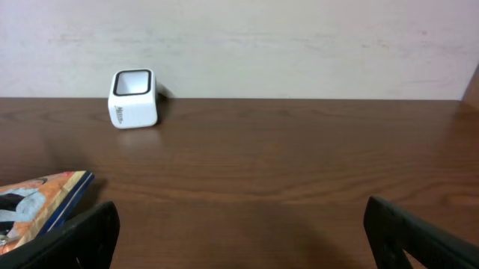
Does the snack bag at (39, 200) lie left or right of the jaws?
It's left for the snack bag at (39, 200).

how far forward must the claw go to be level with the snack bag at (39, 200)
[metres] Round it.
Approximately 0.12 m.

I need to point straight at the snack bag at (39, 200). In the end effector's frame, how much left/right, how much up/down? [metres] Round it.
You'd move 0.21 m to the left and 0.10 m down.

